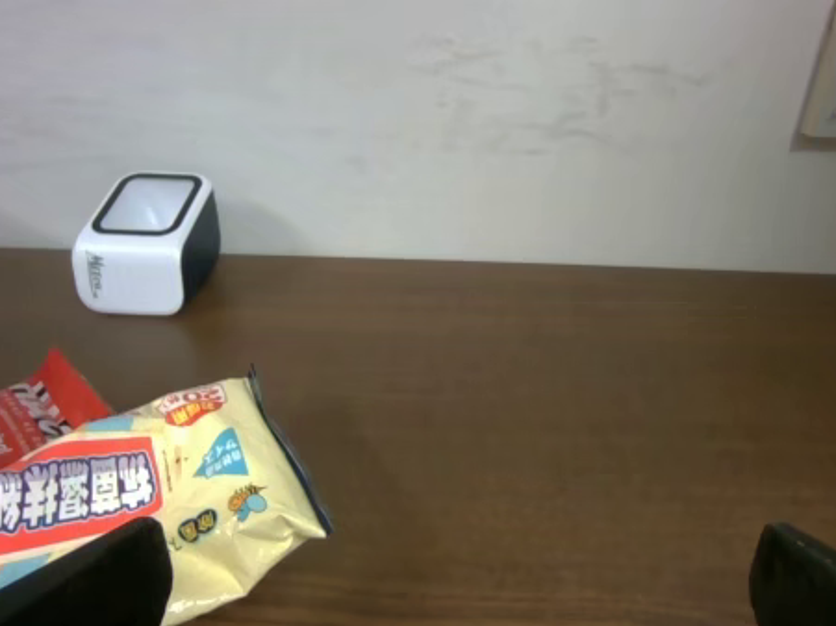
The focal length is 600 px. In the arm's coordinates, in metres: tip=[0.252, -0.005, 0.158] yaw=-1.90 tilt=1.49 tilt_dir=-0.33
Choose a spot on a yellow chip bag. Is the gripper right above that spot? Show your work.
Yellow chip bag: pixel (186, 462)
Going straight down, the gripper lands: below the picture
Gap right in the picture ≈ -0.128 m
Gap up in the picture ≈ 0.156 m
Picture right, in the arm's axes = (cos(yaw), sin(yaw)) = (cos(-1.90), sin(-1.90)) = (-0.323, -0.946)
Picture up, in the arm's axes = (-sin(yaw), cos(yaw)) = (0.946, -0.323)
Move = gap right × picture right + gap up × picture up = -0.128 × (-0.323, -0.946) + 0.156 × (0.946, -0.323) = (0.189, 0.071) m
New position = tip + move = (0.252, -0.005) + (0.189, 0.071) = (0.441, 0.066) m
Distance to move = √(0.189² + 0.071²) = 0.202 m
Lined up (within 0.02 m)? 0.202 ≥ 0.02, so no
